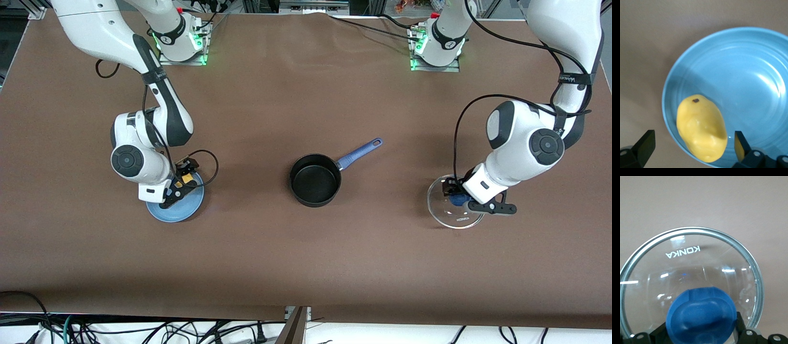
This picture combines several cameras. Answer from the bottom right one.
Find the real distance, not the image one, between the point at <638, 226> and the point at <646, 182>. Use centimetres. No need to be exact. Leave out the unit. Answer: 8
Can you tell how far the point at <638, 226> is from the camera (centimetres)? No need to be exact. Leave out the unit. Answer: 28
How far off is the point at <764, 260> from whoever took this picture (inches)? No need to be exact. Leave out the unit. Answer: 11
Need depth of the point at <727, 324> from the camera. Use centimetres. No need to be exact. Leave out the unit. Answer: 13
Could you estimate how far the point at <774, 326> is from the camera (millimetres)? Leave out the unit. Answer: 290
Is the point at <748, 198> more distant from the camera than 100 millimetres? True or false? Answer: True
